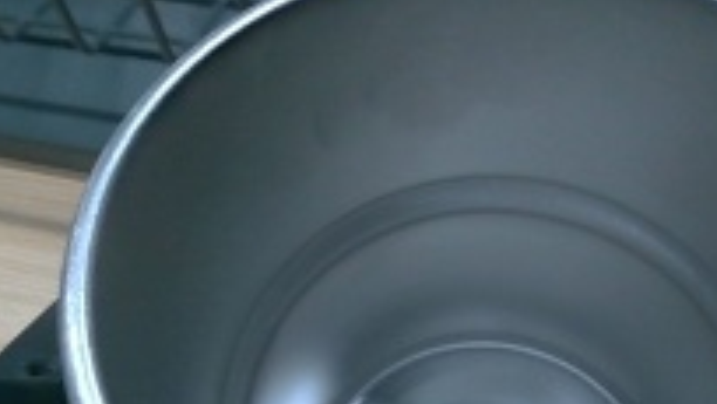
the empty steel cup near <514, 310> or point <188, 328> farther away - the empty steel cup near <514, 310>
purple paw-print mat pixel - not visible
